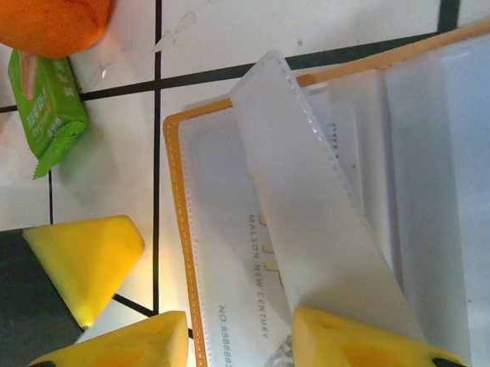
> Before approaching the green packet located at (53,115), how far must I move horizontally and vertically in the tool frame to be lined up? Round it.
0.09 m left, then 0.04 m up.
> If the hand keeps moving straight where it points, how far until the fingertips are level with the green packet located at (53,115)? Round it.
About 0.09 m.
